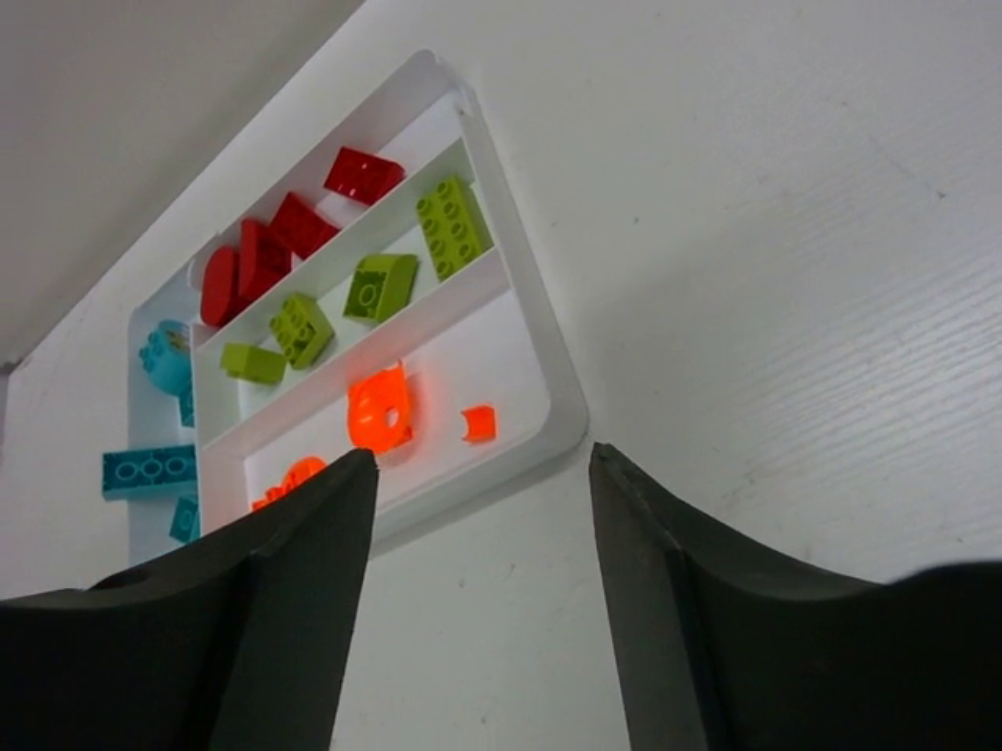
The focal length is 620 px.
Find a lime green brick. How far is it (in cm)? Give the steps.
Location: (384, 277)
Endpoints: (373, 322), (388, 253)
Span in the image = sqrt((388 - 373)^2 + (322 - 253)^2) = 71 px
Actual span ≈ 4.3 cm
Distance = focal length * actual span / span in the image = 620 * 4.3 / 71 = 37.5 cm
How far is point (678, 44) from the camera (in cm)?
31.4
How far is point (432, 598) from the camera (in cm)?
32.6
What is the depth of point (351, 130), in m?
0.414
